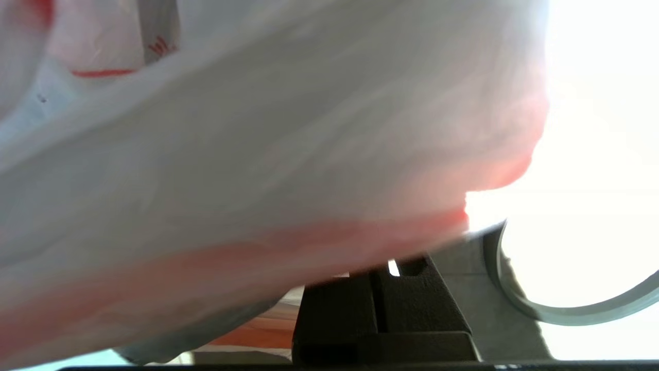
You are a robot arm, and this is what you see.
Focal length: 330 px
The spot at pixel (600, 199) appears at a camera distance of 14.7 inches.
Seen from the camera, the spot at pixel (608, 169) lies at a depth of 14.1 inches.
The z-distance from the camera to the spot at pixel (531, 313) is 17.1 inches.
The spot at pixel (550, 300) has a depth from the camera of 16.9 inches.
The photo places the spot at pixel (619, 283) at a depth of 16.5 inches.
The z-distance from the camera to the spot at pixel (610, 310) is 17.1 inches.
